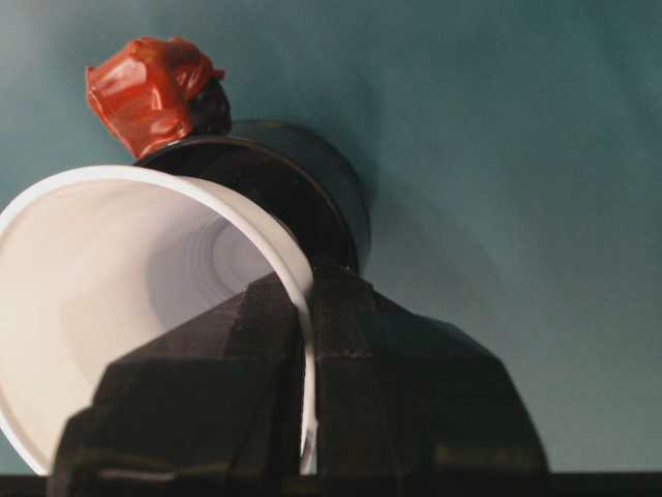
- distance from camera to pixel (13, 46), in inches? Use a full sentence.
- Pixel (13, 46) sits 8.7 in from the camera.
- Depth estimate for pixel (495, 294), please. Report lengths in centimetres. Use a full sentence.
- The estimated depth of pixel (495, 294) from the camera is 22.7 cm.
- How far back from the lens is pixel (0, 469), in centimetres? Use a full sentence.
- The z-distance from the camera to pixel (0, 469) is 27.6 cm.
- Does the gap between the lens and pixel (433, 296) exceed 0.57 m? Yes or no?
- no
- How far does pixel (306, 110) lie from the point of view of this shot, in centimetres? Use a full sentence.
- The estimated depth of pixel (306, 110) from the camera is 21.5 cm.
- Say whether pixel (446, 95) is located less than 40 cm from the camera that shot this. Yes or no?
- yes
